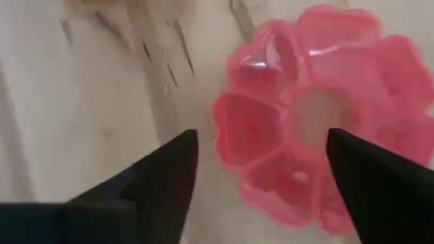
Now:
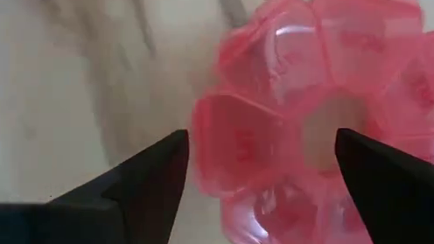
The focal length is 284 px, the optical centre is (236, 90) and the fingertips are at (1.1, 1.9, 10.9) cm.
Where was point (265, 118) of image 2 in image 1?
[266, 109]
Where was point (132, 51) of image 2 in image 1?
[177, 68]
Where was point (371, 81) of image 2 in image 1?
[345, 77]
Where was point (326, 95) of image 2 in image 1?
[310, 89]
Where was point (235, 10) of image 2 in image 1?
[250, 32]
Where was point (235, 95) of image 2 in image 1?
[243, 93]
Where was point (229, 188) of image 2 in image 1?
[243, 163]
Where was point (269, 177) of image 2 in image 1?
[273, 154]
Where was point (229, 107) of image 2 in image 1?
[239, 102]
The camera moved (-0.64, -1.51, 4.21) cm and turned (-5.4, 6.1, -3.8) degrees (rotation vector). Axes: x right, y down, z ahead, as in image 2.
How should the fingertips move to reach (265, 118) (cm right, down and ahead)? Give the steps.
In image 1: (266, 109)
Lens distortion: small
Without the rotation = (266, 109) rotated by (5.4, -6.1, 3.8) degrees = (235, 83)
Disparity in y = 83 − 118 = -35 px
Pixels from centre = 83 − 90 = -7 px
Depth = (focal length × move down − pixels from centre × move ahead) ÷ disparity = (284 × (-1.51) − (-7) × 4.21) ÷ (-35) = (-428.84 − (-29.47)) ÷ (-35) = -399.37 ÷ (-35) = 11.4 cm
Right of the camera = (x − centre x) × depth ÷ focal length = (265 − 236) × 11.4 ÷ 284 = 1.2 cm
Down from the camera = (y − centre y) × depth ÷ focal length = (118 − 90) × 11.4 ÷ 284 = 1.1 cm
From the fingertips = (right, down, depth) − fingertips = (1.2, 1.1, 11.4) − (1.1, 1.9, 10.9) = (0.1, -0.8, 0.5) cm
Between the fingers? maybe
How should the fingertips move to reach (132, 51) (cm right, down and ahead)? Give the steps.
In image 1: (177, 68)
Lens distortion: small
Without the rotation = (177, 68) rotated by (5.4, -6.1, 3.8) degrees = (146, 35)
Disparity in y = 35 − 51 = -16 px
Pixels from centre = 35 − 90 = -55 px
Depth = (focal length × move down − pixels from centre × move ahead) ÷ disparity = (284 × (-1.51) − (-55) × 4.21) ÷ (-16) = (-428.84 − (-231.55)) ÷ (-16) = -197.29 ÷ (-16) = 12.3 cm
Right of the camera = (x − centre x) × depth ÷ focal length = (132 − 236) × 12.3 ÷ 284 = -4.5 cm
Down from the camera = (y − centre y) × depth ÷ focal length = (51 − 90) × 12.3 ÷ 284 = -1.7 cm
From the fingertips = (right, down, depth) − fingertips = (-4.5, -1.7, 12.3) − (1.1, 1.9, 10.9) = (-5.6, -3.6, 1.4) cm
Between the fingers? no
